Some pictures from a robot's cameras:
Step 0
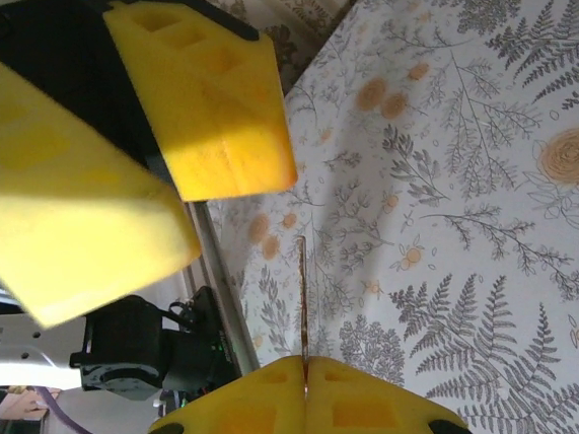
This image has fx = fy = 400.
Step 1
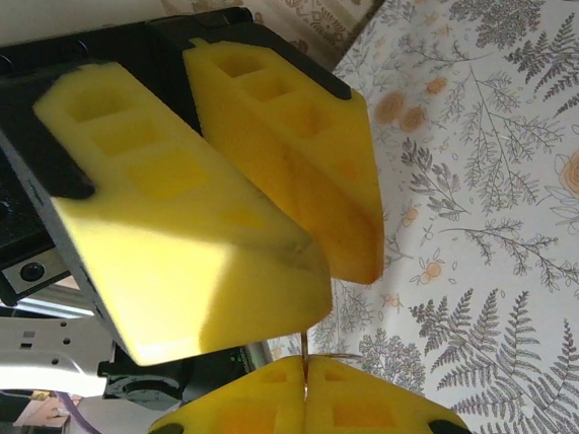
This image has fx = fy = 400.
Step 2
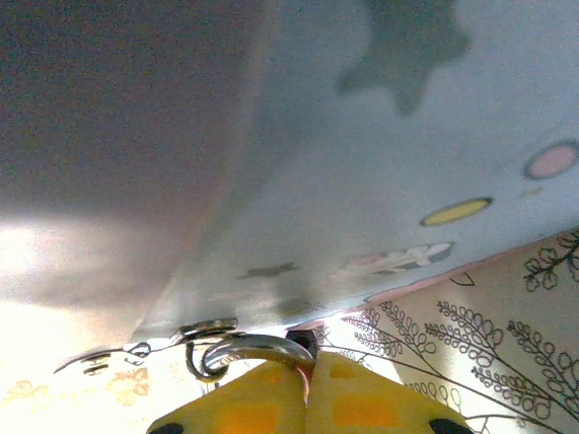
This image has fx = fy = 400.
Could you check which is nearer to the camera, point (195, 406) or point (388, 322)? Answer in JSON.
{"value": "point (195, 406)"}

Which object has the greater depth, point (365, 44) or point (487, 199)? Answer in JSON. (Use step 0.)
{"value": "point (365, 44)"}

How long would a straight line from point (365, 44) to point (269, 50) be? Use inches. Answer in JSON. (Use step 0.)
{"value_in": 16.2}

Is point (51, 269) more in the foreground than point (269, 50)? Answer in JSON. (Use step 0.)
{"value": true}

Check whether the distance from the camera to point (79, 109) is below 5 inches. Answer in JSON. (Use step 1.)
{"value": true}

